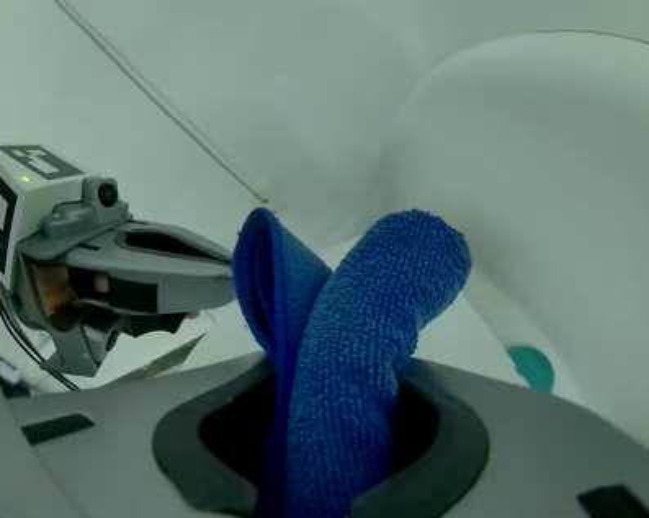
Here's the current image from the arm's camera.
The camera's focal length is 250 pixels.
The picture puts the surface at (x=349, y=348) at a depth of 6.7 centimeters.
Of the surface at (x=164, y=325) and the surface at (x=216, y=126), the camera is closer to the surface at (x=164, y=325).
The z-distance from the camera to the surface at (x=383, y=308) is 7.5 centimeters.
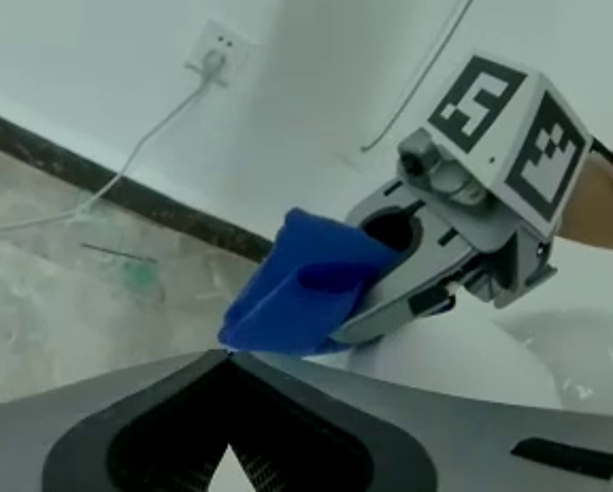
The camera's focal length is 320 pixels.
The picture puts the surface at (x=84, y=337) at a depth of 46.0 centimeters.
Of the surface at (x=273, y=220) and the surface at (x=54, y=60), the camera is closer to the surface at (x=54, y=60).
The z-distance from the camera to the surface at (x=362, y=60) is 52.8 centimeters.
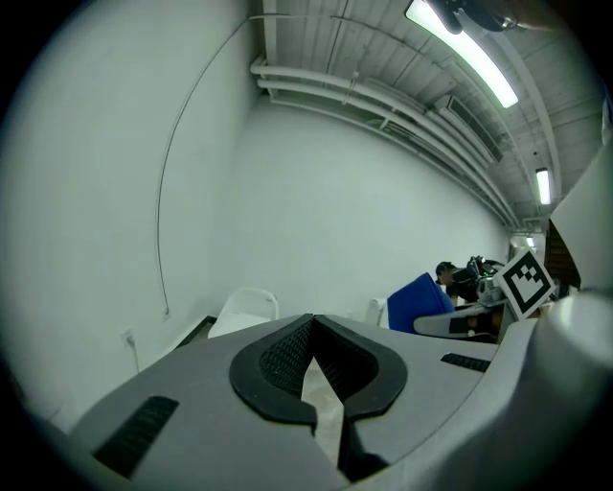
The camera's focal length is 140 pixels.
The picture puts the surface at (x=281, y=218) at a depth of 140.1 centimeters.
Of the surface at (x=184, y=304) and the surface at (x=337, y=252), the camera is closer to the surface at (x=184, y=304).
The z-distance from the camera to the surface at (x=314, y=308) is 148.7 centimeters.
